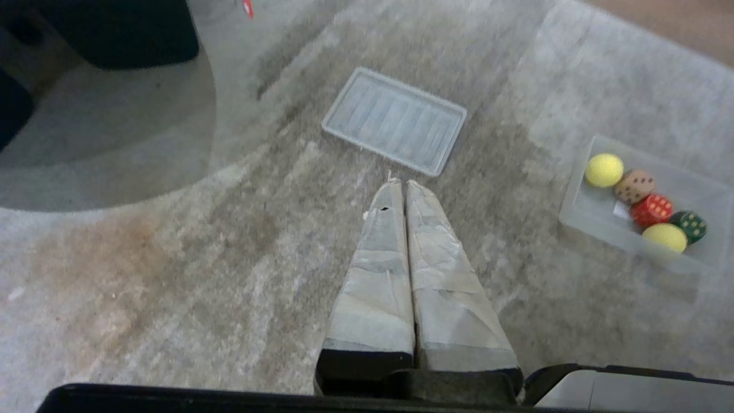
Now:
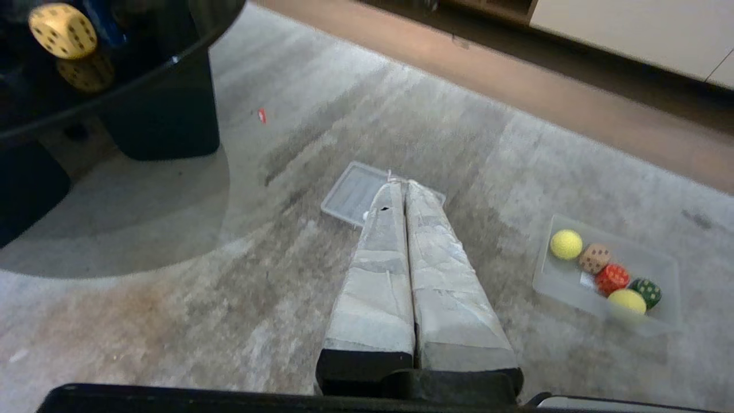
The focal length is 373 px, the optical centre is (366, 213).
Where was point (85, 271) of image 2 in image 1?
[68, 204]
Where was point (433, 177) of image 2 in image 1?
[453, 86]
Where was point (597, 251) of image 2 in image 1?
[640, 179]
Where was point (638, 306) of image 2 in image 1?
[677, 243]
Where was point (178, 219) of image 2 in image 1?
[161, 142]
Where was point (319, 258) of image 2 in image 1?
[322, 186]
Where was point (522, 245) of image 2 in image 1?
[551, 169]
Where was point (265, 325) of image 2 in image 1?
[266, 262]
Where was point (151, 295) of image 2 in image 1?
[142, 230]
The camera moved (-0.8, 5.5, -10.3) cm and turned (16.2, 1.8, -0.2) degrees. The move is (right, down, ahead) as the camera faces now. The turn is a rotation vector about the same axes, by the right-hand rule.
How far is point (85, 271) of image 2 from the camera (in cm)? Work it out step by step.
In image 1: (68, 204)
Lens distortion: small
Without the rotation = (68, 204) rotated by (-16.2, -1.8, 0.2) degrees = (37, 312)
Parallax in x = 37 − 85 = -48 px
Pixels from centre = 37 − 366 = -329 px
Depth = (focal length × move right − pixels from centre × move ahead) / parallax = (373 × (-0.8) − (-329) × (-10.3)) / (-48) = (-298.4 − 3388.7) / (-48) = -3687.1 / (-48) = 76.8 cm
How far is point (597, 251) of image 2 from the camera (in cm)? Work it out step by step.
In image 1: (640, 179)
Lens distortion: small
Without the rotation = (640, 179) rotated by (-16.2, -1.8, 0.2) degrees = (626, 286)
Parallax in y = 286 − 251 = 35 px
Pixels from centre = 286 − 213 = 73 px
Depth = (focal length × move down − pixels from centre × move ahead) / parallax = (373 × 5.5 − 73 × (-10.3)) / 35 = (2051.5 − (-751.9)) / 35 = 2803.4 / 35 = 80.1 cm
